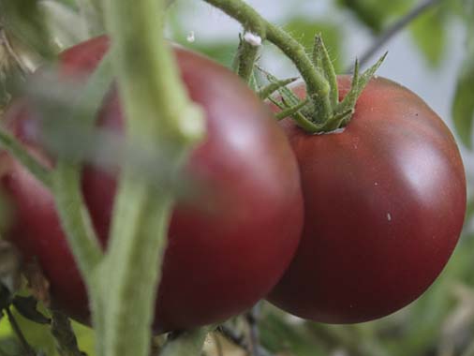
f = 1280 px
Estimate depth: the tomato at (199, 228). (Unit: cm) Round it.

31 cm

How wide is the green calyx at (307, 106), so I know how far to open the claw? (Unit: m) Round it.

0.03 m

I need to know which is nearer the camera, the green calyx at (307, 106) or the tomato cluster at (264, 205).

the tomato cluster

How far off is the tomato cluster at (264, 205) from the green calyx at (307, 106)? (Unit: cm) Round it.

9 cm

